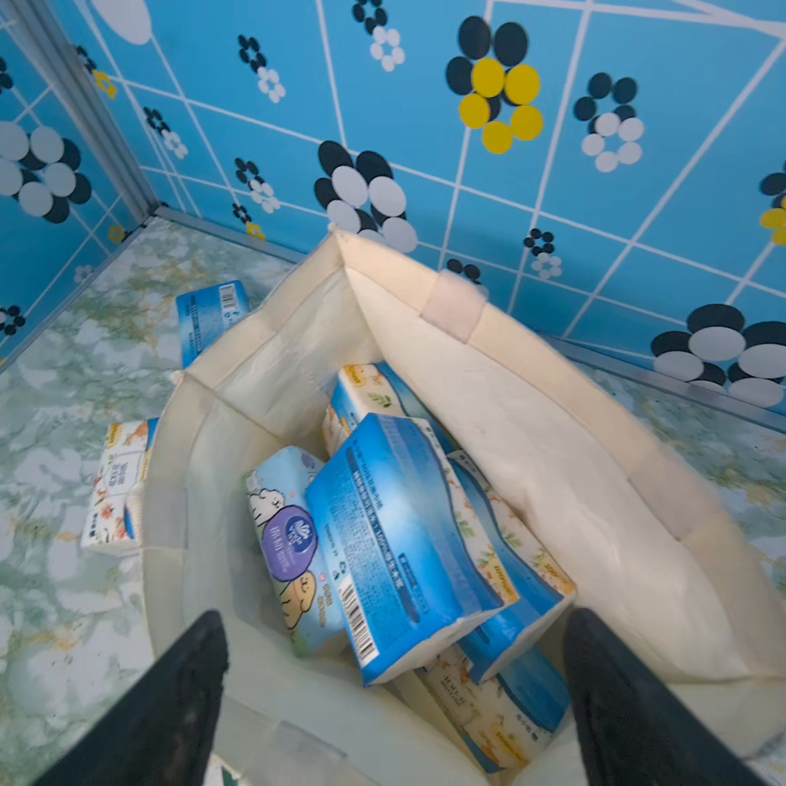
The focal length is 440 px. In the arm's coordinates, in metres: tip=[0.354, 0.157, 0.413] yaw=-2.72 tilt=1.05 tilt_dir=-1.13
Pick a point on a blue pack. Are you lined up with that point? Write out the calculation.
Blue pack: pixel (418, 596)
Going straight down, the gripper lands at: (392, 673)
Gap right in the image: about 0.015 m
Gap up in the image: about 0.033 m
Image right, in the arm's axes = (cos(yaw), sin(yaw)) = (cos(-2.72), sin(-2.72)) = (-0.912, -0.409)
Image up, in the arm's axes = (-sin(yaw), cos(yaw)) = (0.409, -0.912)
Move = gap right * image right + gap up * image up = 0.015 * (-0.912, -0.409) + 0.033 * (0.409, -0.912) = (0.000, -0.036) m
Target = tip + move = (0.354, 0.157) + (0.000, -0.036) = (0.354, 0.121) m
Length of the move = sqrt(0.000^2 + (-0.036)^2) = 0.036 m
Lined up (within 0.02 m)? 0.036 >= 0.02, so no
